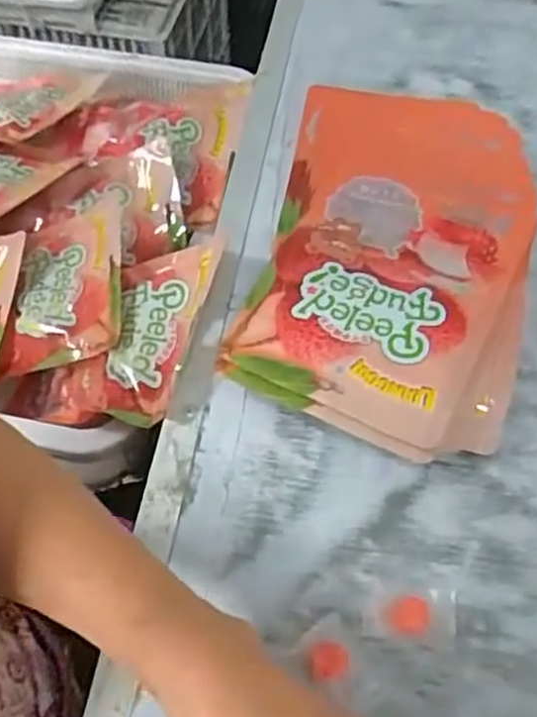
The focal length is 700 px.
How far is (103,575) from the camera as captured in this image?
294mm

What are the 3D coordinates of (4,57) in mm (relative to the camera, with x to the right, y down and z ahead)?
(-316, -358, 850)

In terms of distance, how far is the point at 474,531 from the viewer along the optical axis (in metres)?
0.427

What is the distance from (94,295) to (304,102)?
10.73 inches

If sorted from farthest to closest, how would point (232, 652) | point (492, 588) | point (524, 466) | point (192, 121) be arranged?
point (192, 121)
point (524, 466)
point (492, 588)
point (232, 652)

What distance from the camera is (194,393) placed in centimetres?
47.9

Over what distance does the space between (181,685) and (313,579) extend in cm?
14.8

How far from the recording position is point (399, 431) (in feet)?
1.444

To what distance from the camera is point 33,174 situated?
689 mm

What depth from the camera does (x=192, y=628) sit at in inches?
11.12

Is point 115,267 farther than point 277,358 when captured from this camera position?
Yes

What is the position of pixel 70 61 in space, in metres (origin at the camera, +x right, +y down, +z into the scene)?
(-0.230, -0.344, 0.827)

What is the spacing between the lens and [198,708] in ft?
0.882

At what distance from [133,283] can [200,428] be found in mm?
168

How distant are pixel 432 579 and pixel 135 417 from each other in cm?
23.5

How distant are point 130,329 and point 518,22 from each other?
0.564 metres

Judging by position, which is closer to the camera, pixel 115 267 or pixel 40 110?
pixel 115 267

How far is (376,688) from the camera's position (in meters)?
0.368

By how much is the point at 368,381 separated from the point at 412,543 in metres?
0.105

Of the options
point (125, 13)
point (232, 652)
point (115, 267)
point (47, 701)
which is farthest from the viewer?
point (125, 13)

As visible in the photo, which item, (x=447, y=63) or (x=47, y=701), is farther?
(x=447, y=63)

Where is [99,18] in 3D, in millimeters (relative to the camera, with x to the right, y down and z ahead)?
(-276, -553, 1161)

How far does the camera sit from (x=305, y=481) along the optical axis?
442 mm
